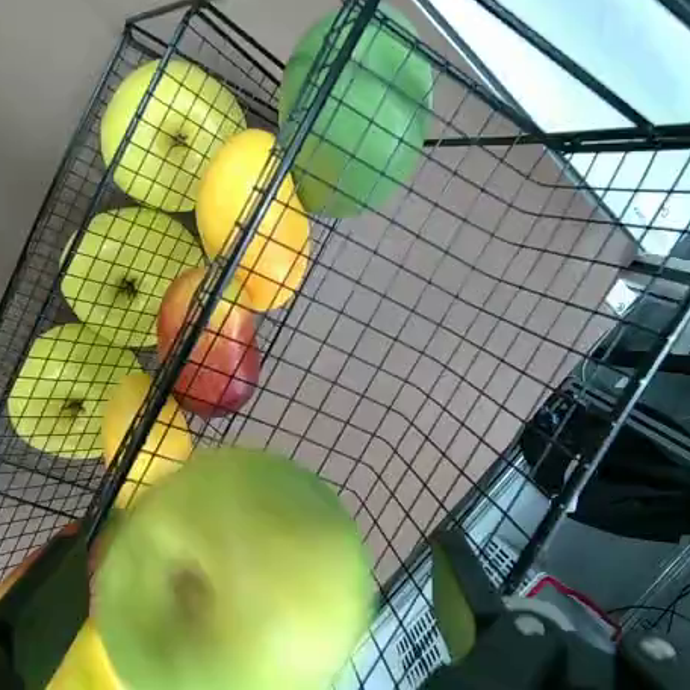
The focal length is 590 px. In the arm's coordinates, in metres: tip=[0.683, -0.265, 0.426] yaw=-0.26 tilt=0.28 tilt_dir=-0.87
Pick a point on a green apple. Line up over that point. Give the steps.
Green apple: at (235, 575)
Spot straight below the gripper: (264, 534)
Offset right in the image ≈ -0.010 m
Offset up in the image ≈ -0.003 m
Image right, in the arm's axes = (cos(yaw), sin(yaw)) = (cos(-0.26), sin(-0.26)) = (0.966, -0.257)
Image up, in the arm's axes = (-sin(yaw), cos(yaw)) = (0.257, 0.966)
Move = offset right · image right + offset up · image up = -0.010 · (0.966, -0.257) + (-0.003) · (0.257, 0.966) = (-0.010, 0.000) m
Target = tip + move = (0.683, -0.265) + (-0.010, 0.000) = (0.673, -0.265) m
Length of the move = √((-0.010)² + 0.000²) = 0.010 m
Lined up already (within 0.02 m)? 0.010 < 0.02, so yes
